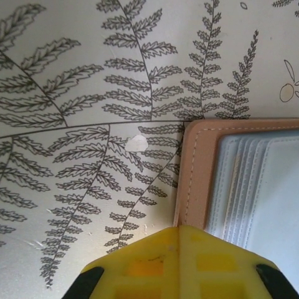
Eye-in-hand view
Please find the distance between the card holder located at (193, 174) and the gripper's fingertips. Reply in plain English. Answer: The card holder located at (193, 174) is 2.7 cm away.
